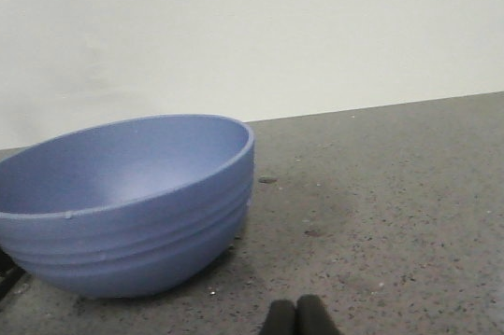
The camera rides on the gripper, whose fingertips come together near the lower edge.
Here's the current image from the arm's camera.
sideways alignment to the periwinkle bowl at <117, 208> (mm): left by 74
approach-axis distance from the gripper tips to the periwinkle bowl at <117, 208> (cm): 7.9
